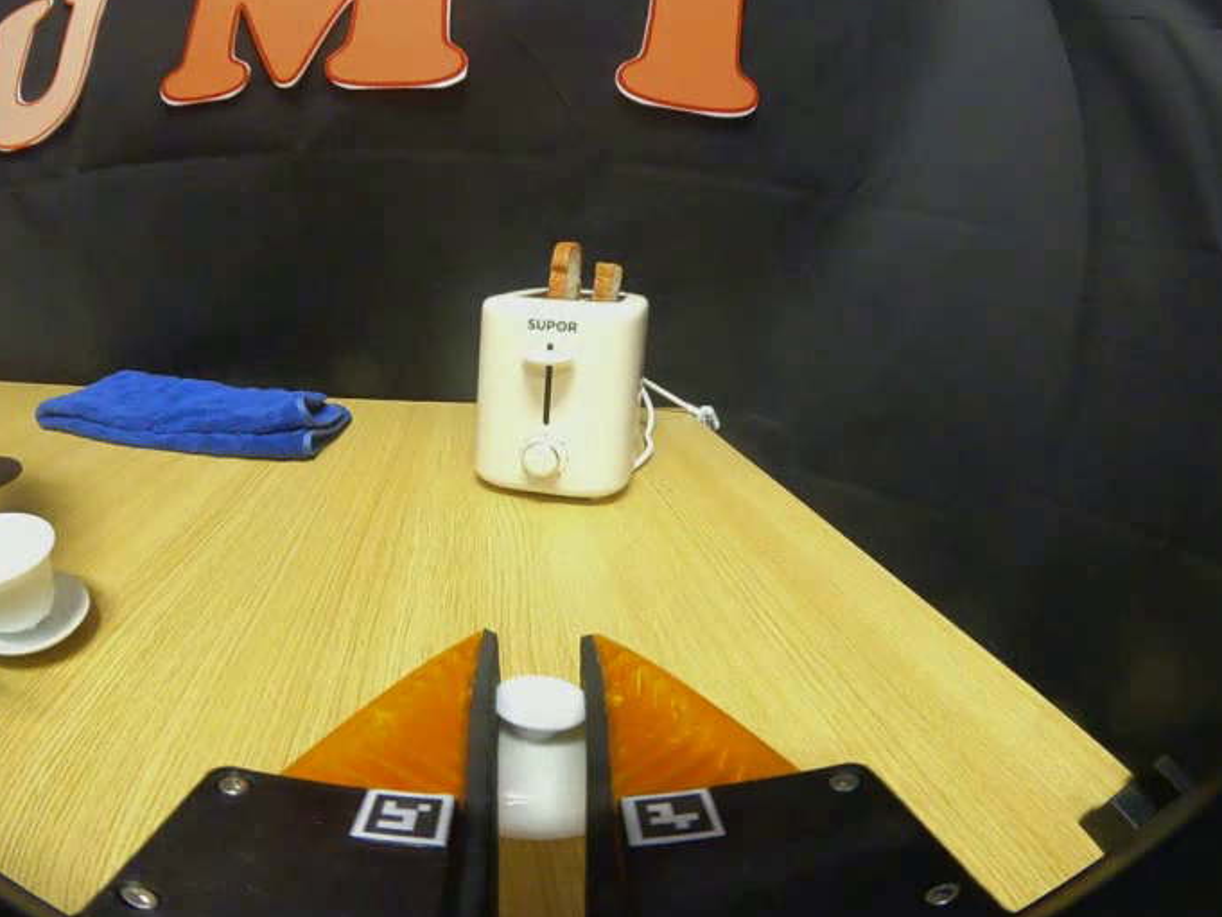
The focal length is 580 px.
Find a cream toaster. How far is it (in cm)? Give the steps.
Position in the image: (557, 390)
Edge pixels: (478, 393), (641, 393)
Span in the image = 641 - 478 = 163 px
True span: about 12.5 cm
Depth = focal length * true span / span in the image = 580 * 12.5 / 163 = 44.5 cm
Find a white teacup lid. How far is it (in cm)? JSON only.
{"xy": [539, 756], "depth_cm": 9.6}
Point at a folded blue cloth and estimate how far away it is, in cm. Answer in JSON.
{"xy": [192, 415], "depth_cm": 50.8}
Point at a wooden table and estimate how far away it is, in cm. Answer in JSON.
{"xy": [313, 594], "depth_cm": 28.3}
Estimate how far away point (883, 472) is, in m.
0.611
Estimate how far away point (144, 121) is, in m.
0.510
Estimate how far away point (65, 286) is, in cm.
57.8
